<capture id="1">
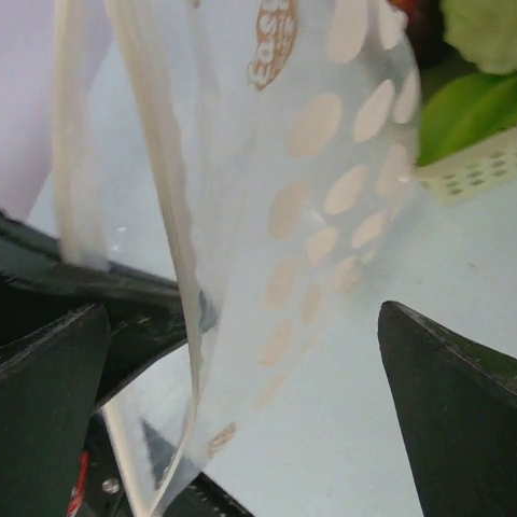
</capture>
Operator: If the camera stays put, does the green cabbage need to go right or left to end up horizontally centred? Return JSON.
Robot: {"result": "left"}
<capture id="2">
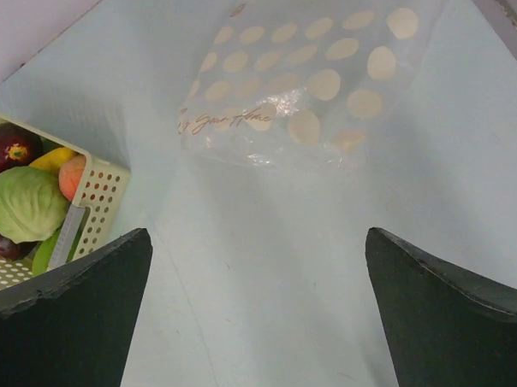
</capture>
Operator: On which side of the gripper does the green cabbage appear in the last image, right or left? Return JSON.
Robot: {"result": "left"}
